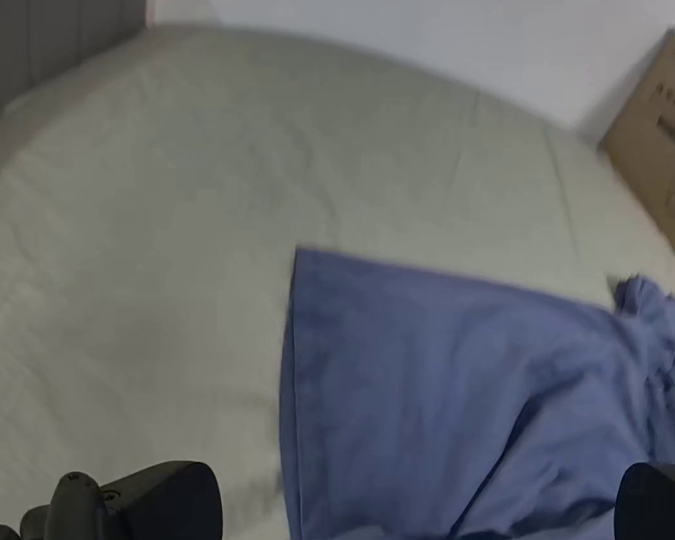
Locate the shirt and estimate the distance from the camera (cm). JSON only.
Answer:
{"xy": [445, 417], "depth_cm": 25.6}

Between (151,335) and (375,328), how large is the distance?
18.7cm

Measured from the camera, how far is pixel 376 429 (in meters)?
0.244

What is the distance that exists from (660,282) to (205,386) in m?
0.719

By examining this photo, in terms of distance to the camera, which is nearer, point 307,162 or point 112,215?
point 112,215

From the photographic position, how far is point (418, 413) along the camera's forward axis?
0.256 meters

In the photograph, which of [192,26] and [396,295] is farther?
[192,26]

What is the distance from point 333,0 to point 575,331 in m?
0.998

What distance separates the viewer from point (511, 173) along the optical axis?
1.886 ft

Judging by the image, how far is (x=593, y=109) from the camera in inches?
35.19

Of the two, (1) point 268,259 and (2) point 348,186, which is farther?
(2) point 348,186

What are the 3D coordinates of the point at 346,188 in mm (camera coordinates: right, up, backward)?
(8, 100, -438)

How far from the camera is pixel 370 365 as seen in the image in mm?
280

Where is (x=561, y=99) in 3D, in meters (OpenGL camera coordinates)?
(0.667, 0.558, -0.903)

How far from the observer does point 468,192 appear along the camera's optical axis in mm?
493

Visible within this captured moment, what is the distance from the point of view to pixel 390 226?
40.7 cm

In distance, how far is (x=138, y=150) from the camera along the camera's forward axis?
426mm

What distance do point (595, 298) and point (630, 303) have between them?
0.185 feet
